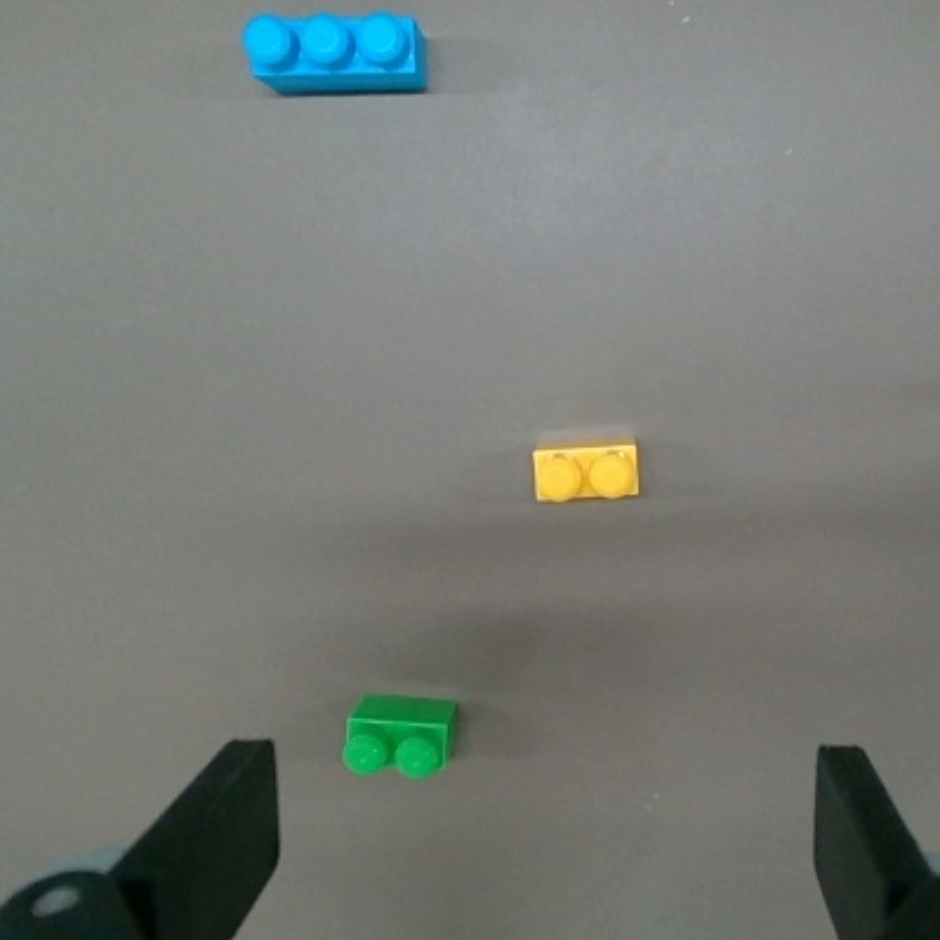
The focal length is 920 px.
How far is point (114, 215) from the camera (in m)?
0.563
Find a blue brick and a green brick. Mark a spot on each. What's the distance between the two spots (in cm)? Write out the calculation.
Blue brick: at (333, 55), depth: about 50.8 cm
Green brick: at (404, 736), depth: about 56.2 cm
Gap across the image: about 40.0 cm
Depth gap = 56.2 - 50.8 = 5.4 cm
Straight-line distance = sqrt(gap across the image^2 + depth gap^2) = sqrt(40.0^2 + 5.4^2) = 40.4 cm
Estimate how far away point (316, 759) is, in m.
0.608
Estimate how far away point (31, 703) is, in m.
0.600
